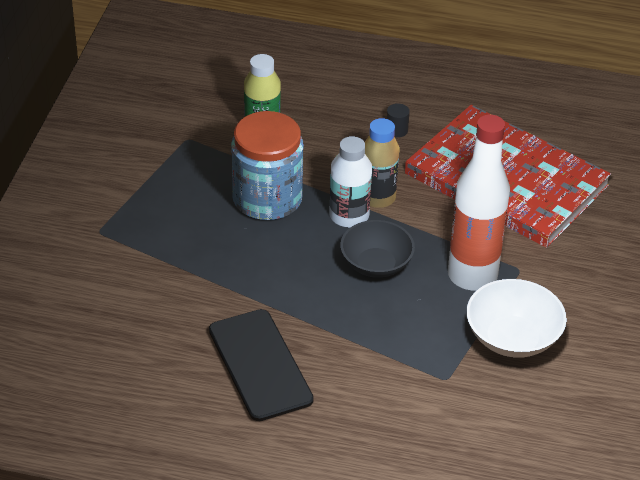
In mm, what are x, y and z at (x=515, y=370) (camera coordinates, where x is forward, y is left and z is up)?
(1832, -219, -146)

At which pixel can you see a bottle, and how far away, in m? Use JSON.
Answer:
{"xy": [261, 86], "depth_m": 2.048}

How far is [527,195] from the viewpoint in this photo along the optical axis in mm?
2010

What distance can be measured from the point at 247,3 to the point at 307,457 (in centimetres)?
179.4

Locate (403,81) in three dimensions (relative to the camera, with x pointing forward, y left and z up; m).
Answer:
(2.197, -0.112, 0.213)

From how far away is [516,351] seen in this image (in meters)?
1.80

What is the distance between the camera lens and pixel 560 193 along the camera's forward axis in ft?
6.61

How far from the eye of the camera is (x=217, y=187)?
6.686 feet

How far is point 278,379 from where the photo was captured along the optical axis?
5.918 ft

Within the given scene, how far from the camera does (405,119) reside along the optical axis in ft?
6.88

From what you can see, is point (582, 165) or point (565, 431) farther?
point (582, 165)

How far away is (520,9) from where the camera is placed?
3380 mm

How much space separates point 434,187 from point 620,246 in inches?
9.51

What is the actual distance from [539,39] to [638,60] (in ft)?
0.66

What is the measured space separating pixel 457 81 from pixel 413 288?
397mm

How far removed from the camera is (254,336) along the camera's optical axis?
1849mm

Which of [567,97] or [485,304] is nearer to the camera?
[485,304]

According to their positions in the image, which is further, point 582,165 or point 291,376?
point 582,165
